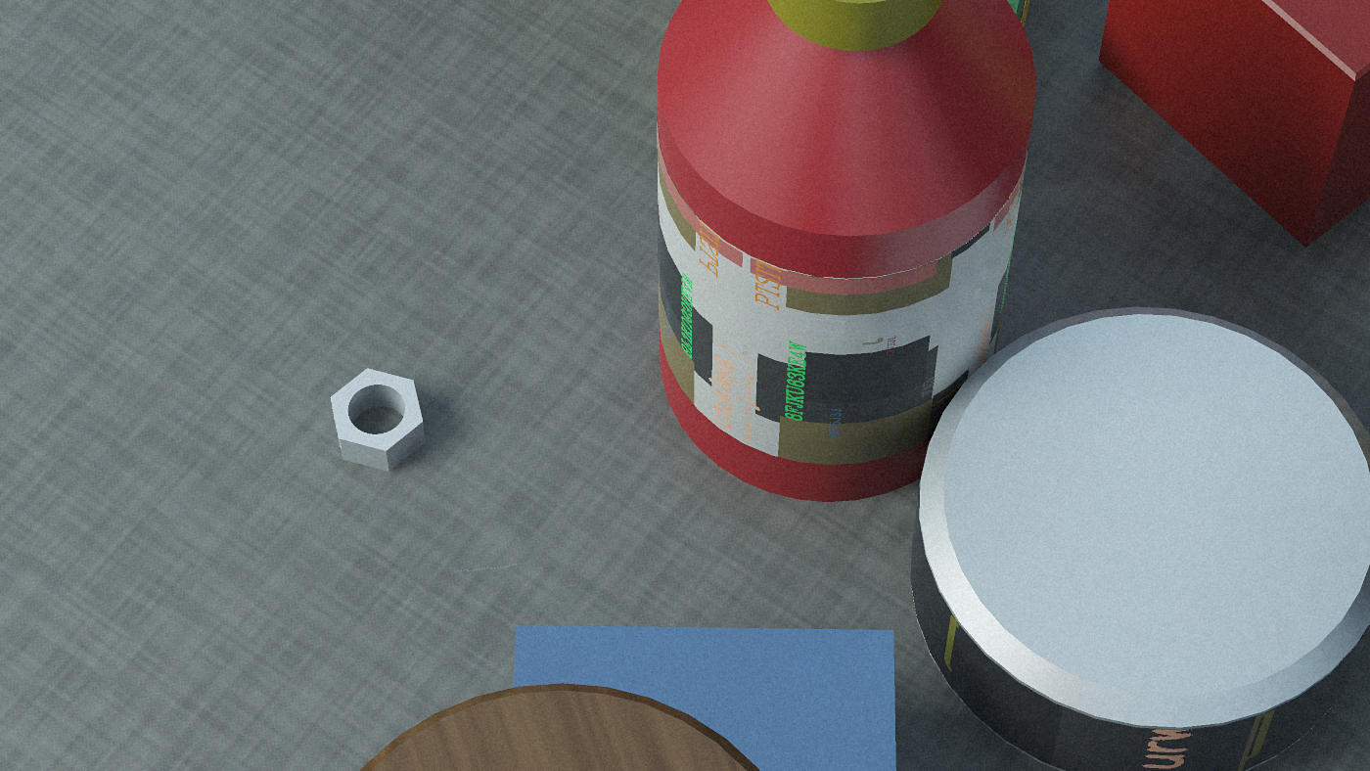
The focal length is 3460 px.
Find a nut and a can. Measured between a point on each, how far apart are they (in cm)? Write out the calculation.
Nut: pixel (376, 395), depth ≈ 66.2 cm
Can: pixel (1145, 544), depth ≈ 61.2 cm
Gap across the image ≈ 14.3 cm
Depth gap = 66.2 - 61.2 = 5.0 cm
Straight-line distance = √(gap across the image² + depth gap²) = √(14.3² + 5.0²) = 15.1 cm
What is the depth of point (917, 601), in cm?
63.5
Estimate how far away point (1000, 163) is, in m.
0.580
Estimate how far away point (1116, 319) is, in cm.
63.5
